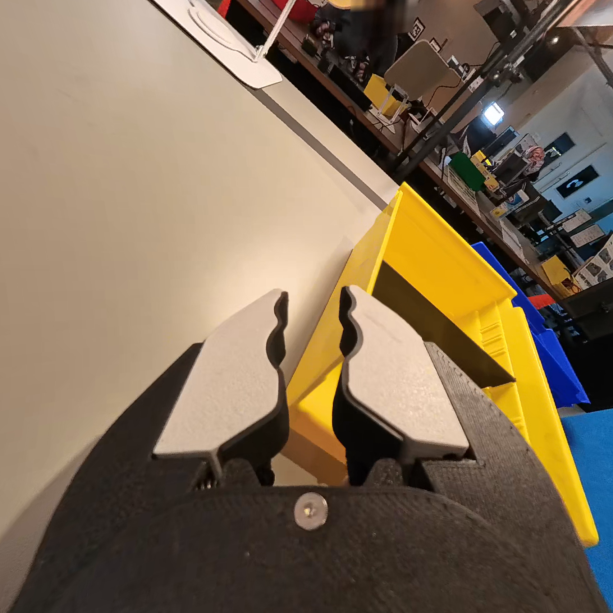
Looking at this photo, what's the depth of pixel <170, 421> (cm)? Approximately 7.0 cm.
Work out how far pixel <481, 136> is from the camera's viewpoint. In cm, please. Approximately 275.4 cm.
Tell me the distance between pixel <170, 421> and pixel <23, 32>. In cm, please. Approximately 39.4 cm.
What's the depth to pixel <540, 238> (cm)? Approximately 405.6 cm.
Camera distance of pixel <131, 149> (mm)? Approximately 268 mm.
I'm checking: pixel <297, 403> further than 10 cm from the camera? Yes.
